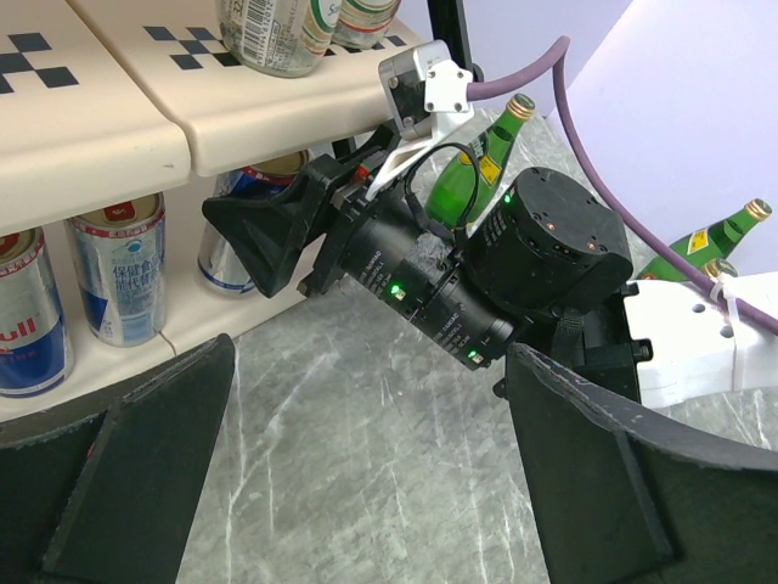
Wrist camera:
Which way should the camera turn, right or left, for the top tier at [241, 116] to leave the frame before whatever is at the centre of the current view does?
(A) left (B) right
B
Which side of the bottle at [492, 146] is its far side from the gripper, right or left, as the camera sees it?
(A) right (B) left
A
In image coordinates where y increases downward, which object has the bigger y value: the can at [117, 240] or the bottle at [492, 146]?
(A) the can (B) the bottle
A
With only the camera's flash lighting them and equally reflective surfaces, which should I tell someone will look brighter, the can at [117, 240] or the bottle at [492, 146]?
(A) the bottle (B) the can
B
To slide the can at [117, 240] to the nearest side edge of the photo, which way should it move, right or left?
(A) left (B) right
A
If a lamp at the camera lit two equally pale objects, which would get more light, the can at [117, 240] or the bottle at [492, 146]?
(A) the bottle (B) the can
B
